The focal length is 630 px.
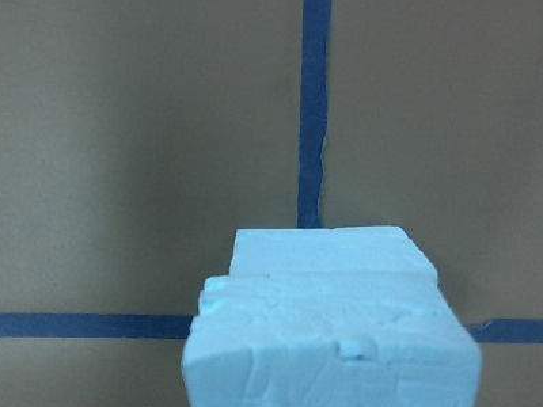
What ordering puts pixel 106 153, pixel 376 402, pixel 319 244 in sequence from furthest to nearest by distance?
pixel 106 153 > pixel 319 244 > pixel 376 402

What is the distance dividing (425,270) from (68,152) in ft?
0.45

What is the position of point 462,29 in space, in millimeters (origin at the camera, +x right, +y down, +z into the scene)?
(67, -61, 219)

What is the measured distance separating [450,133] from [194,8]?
0.10m

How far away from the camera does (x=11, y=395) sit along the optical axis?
9.89 inches

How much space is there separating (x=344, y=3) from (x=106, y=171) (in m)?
0.10

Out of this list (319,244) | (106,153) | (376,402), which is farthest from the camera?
(106,153)

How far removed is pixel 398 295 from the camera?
0.517 ft

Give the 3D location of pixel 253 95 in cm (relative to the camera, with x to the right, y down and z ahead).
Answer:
(-0.7, -3.9, 22.5)

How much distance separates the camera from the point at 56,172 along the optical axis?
0.23 metres

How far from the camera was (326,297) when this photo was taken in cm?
15.6

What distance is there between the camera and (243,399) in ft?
0.44

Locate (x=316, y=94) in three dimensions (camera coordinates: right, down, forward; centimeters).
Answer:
(1.6, -3.9, 22.5)

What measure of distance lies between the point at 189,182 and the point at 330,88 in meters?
0.06

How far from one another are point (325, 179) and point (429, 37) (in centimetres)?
6.3

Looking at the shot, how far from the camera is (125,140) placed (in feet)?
0.75

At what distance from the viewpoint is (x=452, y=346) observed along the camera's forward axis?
13.3 centimetres

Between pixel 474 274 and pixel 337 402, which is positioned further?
pixel 474 274

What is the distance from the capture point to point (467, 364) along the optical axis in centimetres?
13.3

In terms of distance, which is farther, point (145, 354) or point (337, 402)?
point (145, 354)

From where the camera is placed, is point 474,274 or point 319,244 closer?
point 319,244

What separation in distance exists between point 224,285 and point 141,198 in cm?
8.4

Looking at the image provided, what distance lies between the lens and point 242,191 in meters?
0.23
